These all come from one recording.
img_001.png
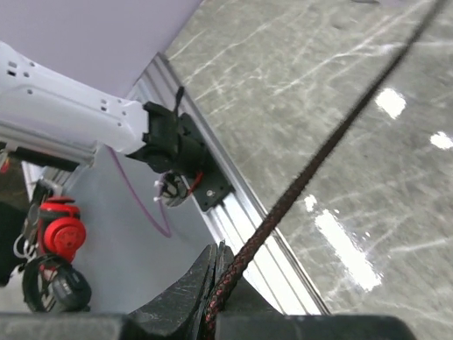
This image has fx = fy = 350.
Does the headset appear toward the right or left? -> left
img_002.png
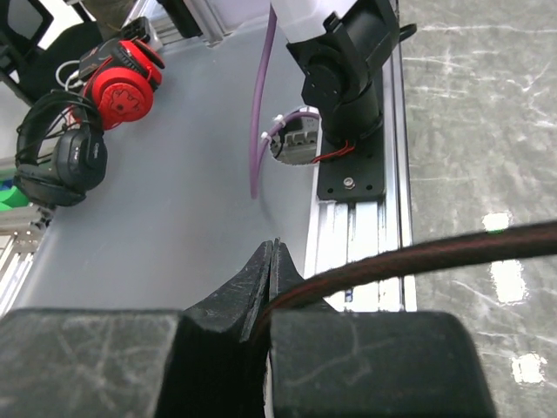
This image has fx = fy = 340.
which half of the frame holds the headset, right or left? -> left
